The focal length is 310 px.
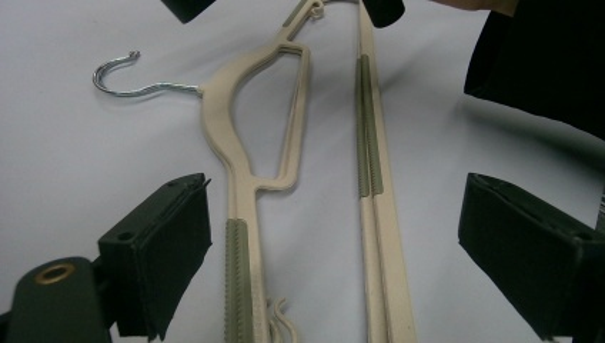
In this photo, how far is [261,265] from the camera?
0.15 m

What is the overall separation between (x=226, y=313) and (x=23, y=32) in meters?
0.29

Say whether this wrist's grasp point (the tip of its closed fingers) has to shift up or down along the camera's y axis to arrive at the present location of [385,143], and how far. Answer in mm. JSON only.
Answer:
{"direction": "up", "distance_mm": 27}

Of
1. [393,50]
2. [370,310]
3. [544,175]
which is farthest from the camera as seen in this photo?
[393,50]

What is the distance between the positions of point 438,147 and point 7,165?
0.879 ft

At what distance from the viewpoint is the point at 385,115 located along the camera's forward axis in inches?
9.31

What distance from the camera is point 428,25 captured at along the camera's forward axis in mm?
336

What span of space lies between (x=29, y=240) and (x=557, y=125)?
1.188 feet

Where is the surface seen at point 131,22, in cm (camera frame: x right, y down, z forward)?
(-15.5, -13.5, 27.9)

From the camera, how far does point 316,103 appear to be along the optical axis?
0.774ft

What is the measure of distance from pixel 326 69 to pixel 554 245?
229 millimetres

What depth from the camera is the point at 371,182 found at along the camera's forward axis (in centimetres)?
19.2

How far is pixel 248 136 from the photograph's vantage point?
8.18 inches

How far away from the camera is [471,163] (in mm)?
213

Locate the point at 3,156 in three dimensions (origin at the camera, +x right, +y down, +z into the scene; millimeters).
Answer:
(-173, -9, 178)

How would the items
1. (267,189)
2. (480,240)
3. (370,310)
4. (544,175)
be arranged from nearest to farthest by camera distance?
(480,240) < (370,310) < (267,189) < (544,175)

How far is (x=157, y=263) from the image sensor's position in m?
0.07

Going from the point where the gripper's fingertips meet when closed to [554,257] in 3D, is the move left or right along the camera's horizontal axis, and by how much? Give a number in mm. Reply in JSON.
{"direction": "right", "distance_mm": 43}

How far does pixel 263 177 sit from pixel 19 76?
19.6 cm

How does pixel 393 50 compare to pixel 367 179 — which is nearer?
pixel 367 179

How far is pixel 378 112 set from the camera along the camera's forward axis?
0.23 meters

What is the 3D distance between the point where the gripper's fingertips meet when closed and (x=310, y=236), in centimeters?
6.0

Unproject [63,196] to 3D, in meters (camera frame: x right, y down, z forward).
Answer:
(-0.129, 0.013, 0.166)

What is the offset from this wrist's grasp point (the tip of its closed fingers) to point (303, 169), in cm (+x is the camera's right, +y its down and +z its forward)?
(-0.9, -0.9, 8.2)

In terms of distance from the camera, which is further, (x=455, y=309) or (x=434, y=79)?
(x=434, y=79)
